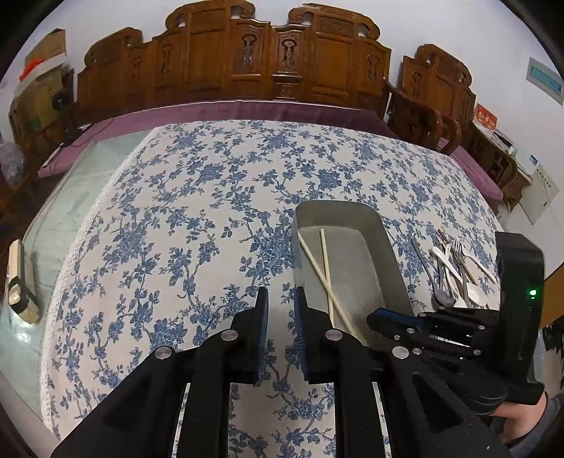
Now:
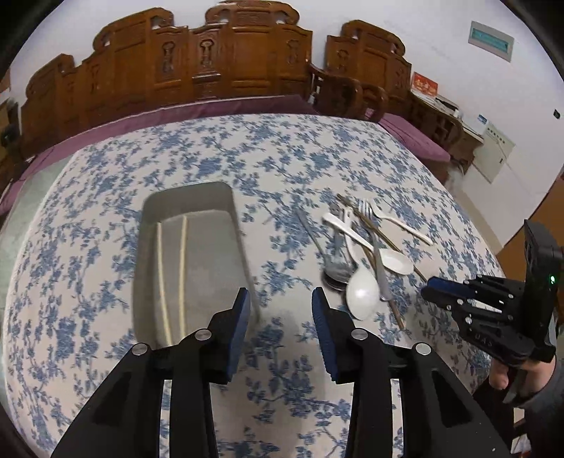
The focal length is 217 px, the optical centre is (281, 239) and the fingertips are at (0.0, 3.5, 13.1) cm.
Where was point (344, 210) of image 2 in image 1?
[444, 245]
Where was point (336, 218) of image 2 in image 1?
[440, 252]
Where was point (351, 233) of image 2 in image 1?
[450, 267]
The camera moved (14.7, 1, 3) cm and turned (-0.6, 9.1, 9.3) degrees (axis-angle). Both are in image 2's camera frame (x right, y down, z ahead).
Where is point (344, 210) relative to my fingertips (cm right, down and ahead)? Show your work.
In image 1: (444, 245)
Lens distortion: too large to triangulate
Depth ~ 34.2 cm
Right of the camera ~ 10.3 cm
Down from the camera ~ -4.8 cm
Offset = (right, down, depth) - fingertips = (10.3, -4.8, 34.2) - (0.0, 3.5, 13.1) = (10.3, -8.3, 21.1) cm
Is that point where the fingertips would close? no
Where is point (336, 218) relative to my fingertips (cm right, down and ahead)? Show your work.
In image 1: (440, 252)
Lens distortion: too large to triangulate
Depth ~ 31.2 cm
Right of the camera ~ 8.1 cm
Down from the camera ~ -3.1 cm
Offset = (right, down, depth) - fingertips = (8.1, -3.1, 31.2) - (0.0, 3.5, 13.1) = (8.1, -6.6, 18.1) cm
Is that point where the fingertips would close? no
